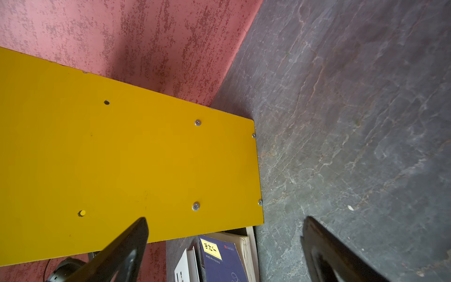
<question>Can you tell me whether moving the gripper 60 millimeters forward would bring its fingertips beyond the yellow label at pixel <210, 248>?</question>
<answer>no</answer>
<question>On which side of the gripper's jaws does the yellow label at pixel <210, 248> appear in the photo, left or right?</question>
<answer>left</answer>
<question>so is the navy book at pixel <224, 269> within 600 millimeters of the fingertips in a straight line or what?</question>
<answer>yes</answer>
